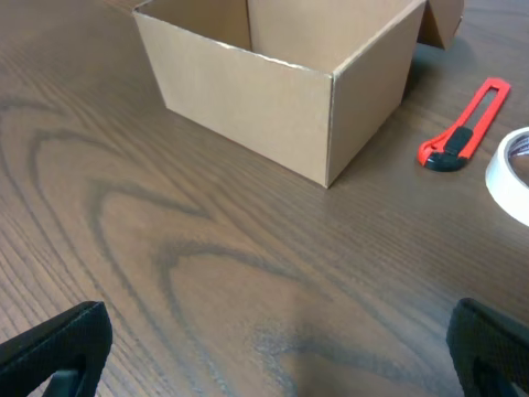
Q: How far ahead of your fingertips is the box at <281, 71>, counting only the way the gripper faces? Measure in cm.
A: I'd say 16.4 centimetres.
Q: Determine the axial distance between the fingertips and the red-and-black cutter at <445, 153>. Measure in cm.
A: The red-and-black cutter at <445, 153>: 20.2 centimetres.
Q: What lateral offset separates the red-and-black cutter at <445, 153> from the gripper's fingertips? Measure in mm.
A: It's 133 millimetres right.
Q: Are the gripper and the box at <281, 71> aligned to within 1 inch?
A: No.
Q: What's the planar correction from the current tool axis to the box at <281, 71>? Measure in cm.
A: Go 0.2 centimetres right and 5.0 centimetres up.
